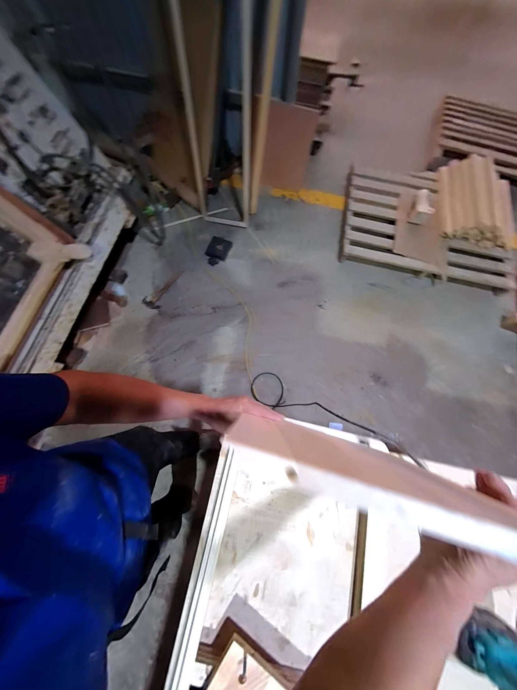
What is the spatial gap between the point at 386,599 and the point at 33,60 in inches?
97.27

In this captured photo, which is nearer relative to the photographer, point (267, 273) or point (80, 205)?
point (80, 205)

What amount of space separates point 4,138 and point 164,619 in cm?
221.8

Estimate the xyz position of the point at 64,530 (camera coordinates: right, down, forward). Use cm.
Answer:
(-21.7, 20.7, 24.3)

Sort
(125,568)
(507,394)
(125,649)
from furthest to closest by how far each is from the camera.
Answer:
1. (507,394)
2. (125,649)
3. (125,568)

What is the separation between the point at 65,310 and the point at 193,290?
0.69 m

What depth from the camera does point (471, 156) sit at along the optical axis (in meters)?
1.56

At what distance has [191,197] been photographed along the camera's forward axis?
157.1 cm

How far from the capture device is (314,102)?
5.605ft

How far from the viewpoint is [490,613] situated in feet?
1.48

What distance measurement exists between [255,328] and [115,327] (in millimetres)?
868

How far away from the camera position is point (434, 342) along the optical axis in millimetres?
1449

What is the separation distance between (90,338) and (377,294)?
1.86 meters

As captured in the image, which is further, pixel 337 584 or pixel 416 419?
pixel 416 419

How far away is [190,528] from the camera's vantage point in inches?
44.26

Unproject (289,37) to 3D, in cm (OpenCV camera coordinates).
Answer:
(18.7, -186.8, 132.0)

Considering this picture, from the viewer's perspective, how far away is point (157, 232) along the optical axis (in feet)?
4.92

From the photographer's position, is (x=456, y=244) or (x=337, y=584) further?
(x=456, y=244)

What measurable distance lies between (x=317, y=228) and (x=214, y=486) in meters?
1.72

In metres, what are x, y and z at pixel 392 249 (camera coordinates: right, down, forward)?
(0.949, -0.676, 1.533)

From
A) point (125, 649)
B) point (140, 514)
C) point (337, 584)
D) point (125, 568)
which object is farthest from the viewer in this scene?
point (125, 649)

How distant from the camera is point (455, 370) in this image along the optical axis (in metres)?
1.42

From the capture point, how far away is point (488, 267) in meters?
1.48
